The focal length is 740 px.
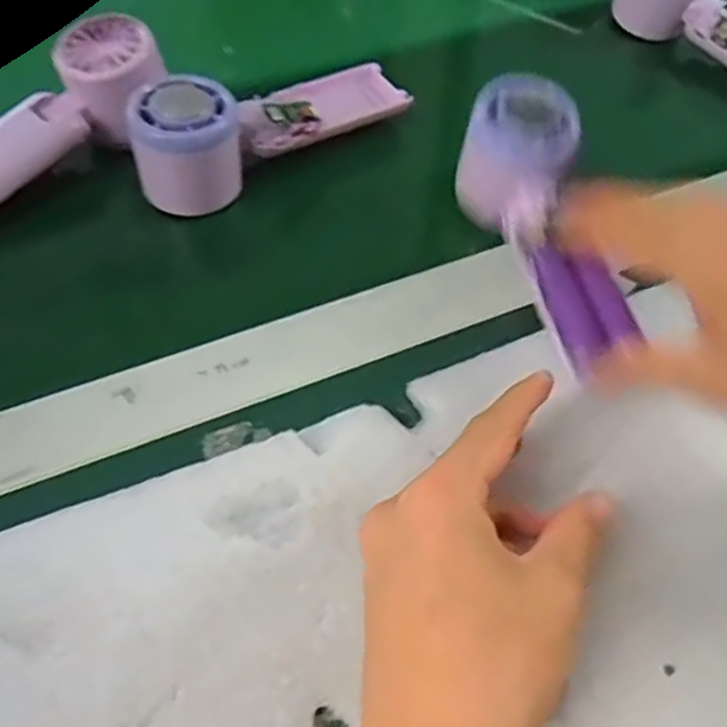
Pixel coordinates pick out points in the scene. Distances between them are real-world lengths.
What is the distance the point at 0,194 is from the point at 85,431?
0.16 m

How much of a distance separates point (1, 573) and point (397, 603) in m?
0.16

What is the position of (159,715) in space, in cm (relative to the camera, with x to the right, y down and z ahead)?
(-7.1, 12.3, 25.8)

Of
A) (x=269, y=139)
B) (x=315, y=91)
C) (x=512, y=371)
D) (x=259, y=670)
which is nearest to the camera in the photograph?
(x=259, y=670)

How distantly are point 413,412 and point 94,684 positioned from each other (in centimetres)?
17.0

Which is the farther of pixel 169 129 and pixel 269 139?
pixel 269 139

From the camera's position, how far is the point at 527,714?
0.675ft

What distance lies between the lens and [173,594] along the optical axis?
0.923 ft

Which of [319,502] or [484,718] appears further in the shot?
[319,502]

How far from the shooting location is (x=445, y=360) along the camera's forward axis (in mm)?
350

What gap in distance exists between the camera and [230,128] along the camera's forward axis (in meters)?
0.39

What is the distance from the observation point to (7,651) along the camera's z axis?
26.5cm

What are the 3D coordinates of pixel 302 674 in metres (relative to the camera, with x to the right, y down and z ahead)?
(-0.022, 0.112, 0.267)

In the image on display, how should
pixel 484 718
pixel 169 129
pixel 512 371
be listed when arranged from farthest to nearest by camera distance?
pixel 169 129 > pixel 512 371 > pixel 484 718

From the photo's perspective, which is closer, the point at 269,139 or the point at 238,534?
the point at 238,534

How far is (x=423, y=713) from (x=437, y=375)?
16.9cm

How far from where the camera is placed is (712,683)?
0.27 meters

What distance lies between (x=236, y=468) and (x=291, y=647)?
0.08m

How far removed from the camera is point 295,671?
0.27 meters

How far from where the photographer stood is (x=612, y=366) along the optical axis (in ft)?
1.09

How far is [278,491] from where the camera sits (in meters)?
0.31

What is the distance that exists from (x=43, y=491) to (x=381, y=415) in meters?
0.15

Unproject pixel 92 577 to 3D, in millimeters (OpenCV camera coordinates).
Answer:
(-104, 82, 283)
